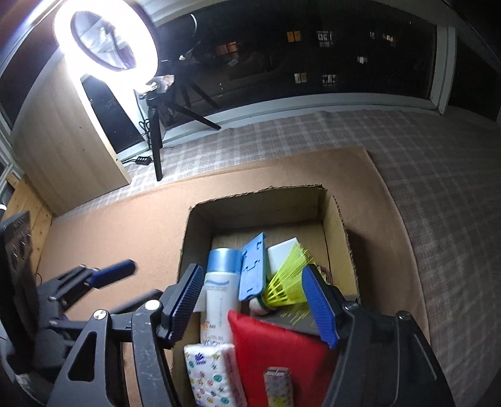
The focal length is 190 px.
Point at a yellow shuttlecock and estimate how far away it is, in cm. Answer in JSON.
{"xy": [290, 282], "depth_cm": 16.0}
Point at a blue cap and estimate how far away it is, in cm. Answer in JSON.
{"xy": [225, 261], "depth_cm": 21.4}
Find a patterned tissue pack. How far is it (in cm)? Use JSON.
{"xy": [210, 373], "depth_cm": 13.1}
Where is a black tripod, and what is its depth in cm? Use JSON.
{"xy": [157, 147], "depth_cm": 36.2}
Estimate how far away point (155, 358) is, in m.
0.045
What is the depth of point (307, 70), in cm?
35.6
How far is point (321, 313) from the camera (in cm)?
7.9
